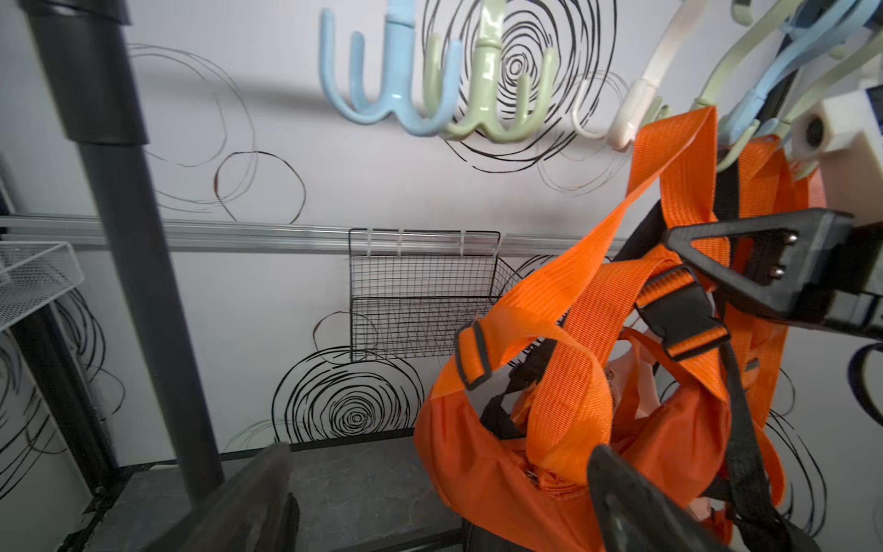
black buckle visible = yes
